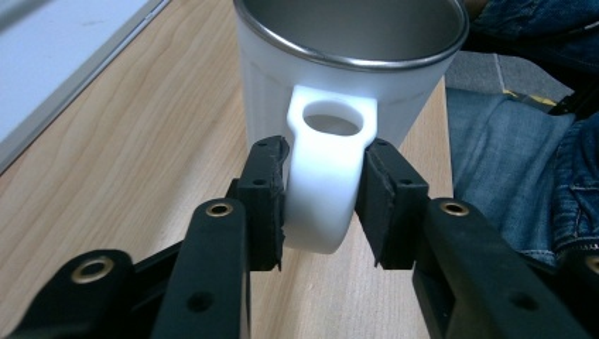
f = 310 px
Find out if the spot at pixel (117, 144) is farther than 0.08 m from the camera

Yes

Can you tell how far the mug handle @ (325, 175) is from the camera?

0.084 m

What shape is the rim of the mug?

Round

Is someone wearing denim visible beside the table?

Yes, on the right

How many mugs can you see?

There is one mug.

